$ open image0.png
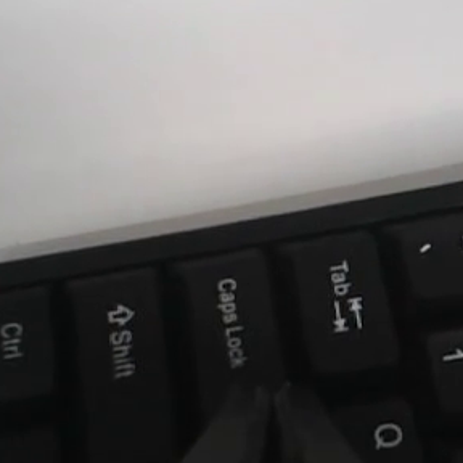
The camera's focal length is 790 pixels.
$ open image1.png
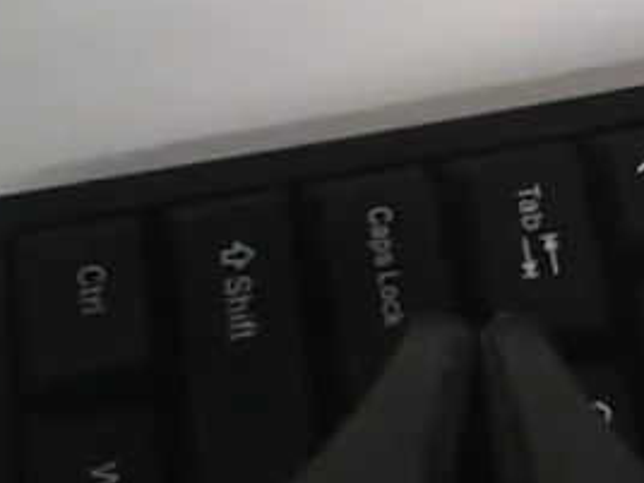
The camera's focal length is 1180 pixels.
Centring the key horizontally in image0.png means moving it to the left.
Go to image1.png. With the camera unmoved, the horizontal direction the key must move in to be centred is right.
